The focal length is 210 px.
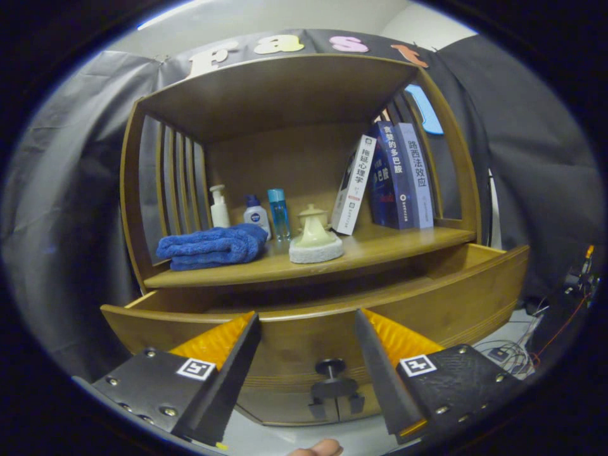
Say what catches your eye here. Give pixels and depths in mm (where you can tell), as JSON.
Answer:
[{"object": "folded blue towel", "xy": [211, 246], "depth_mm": 290}, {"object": "countertop", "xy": [392, 246], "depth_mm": 278}, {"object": "dark knob", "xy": [330, 367]}, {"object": "white sponge", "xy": [315, 240], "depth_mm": 271}]

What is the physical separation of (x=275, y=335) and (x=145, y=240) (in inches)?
11.13

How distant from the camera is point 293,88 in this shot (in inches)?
13.83

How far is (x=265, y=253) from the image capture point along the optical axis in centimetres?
37.4

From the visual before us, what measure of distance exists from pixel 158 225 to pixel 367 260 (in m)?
0.729

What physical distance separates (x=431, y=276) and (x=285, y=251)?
30.5cm

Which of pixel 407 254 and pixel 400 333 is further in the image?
pixel 407 254

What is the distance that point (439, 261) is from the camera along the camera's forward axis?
13.01 inches

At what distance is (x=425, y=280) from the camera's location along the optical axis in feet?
1.188

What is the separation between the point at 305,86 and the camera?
1.133 feet

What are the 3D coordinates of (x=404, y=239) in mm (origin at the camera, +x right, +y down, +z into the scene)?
(162, 21, 308)

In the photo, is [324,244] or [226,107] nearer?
[324,244]

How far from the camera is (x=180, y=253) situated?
288 mm

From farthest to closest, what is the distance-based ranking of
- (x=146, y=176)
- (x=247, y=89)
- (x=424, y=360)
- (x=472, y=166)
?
(x=146, y=176) → (x=247, y=89) → (x=472, y=166) → (x=424, y=360)

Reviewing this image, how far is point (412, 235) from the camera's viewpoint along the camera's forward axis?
0.326m

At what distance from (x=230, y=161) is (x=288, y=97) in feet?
0.947

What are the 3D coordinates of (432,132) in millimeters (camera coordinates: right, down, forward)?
(508, -445, 625)

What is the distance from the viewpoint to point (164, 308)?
0.254 meters
